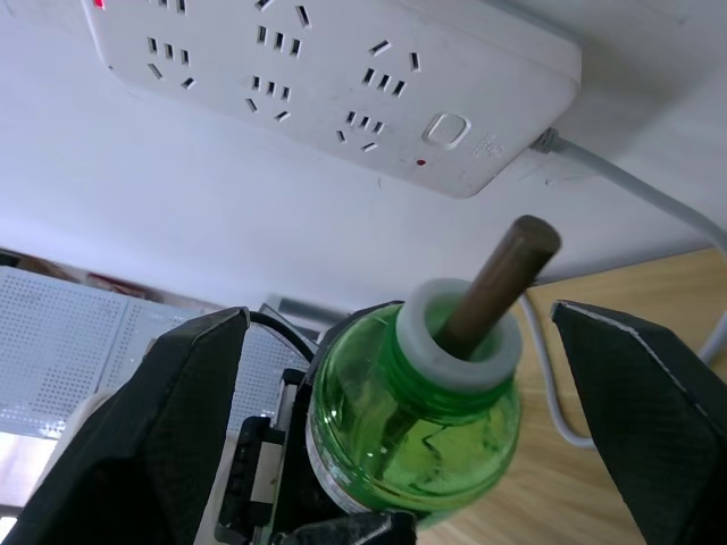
Is pixel (x=423, y=494) set back farther from the camera than the brown wick @ (x=500, y=285)? Reply YES or NO.
YES
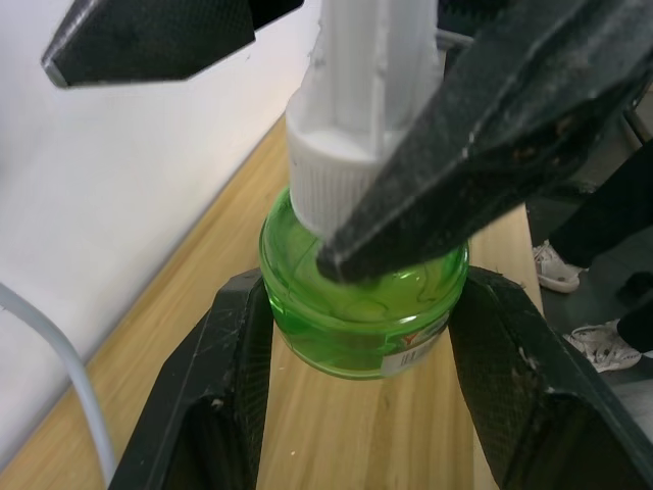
Is pixel (x=460, y=309) set back farther from the camera than pixel (x=232, y=443)? Reply YES or NO.
YES
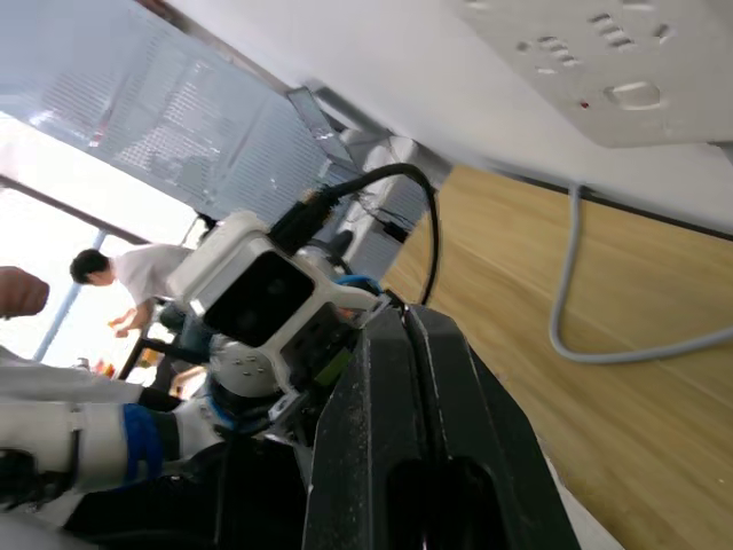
Is pixel (x=62, y=479) set back farther from the camera than pixel (x=679, y=131)? Reply YES or NO.
YES
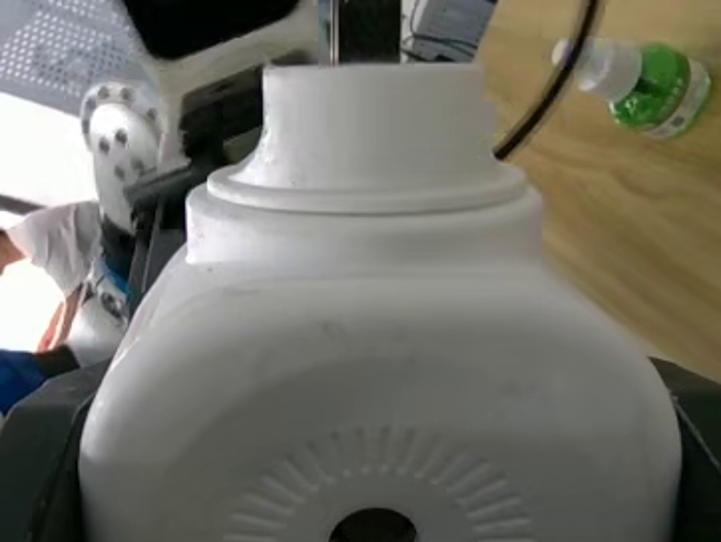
Is pixel (x=138, y=385) set back farther from the camera than pixel (x=640, y=176)? Reply YES or NO.
NO
